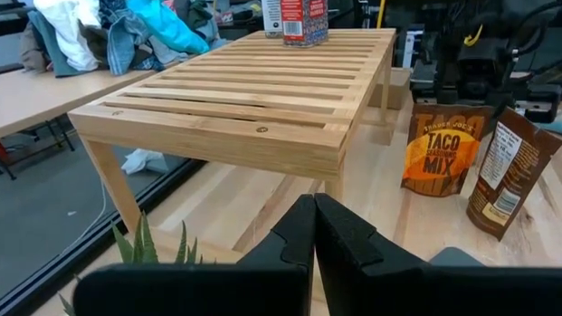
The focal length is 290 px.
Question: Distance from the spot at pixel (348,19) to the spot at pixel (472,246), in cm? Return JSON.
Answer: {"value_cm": 220.2}

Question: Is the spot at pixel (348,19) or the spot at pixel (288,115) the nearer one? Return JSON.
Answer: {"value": "spot at pixel (288,115)"}

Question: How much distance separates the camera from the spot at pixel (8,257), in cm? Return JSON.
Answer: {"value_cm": 158.9}

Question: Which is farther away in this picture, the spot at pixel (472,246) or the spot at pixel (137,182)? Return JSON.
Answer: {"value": "spot at pixel (137,182)"}

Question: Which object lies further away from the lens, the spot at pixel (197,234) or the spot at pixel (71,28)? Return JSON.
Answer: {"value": "spot at pixel (71,28)"}

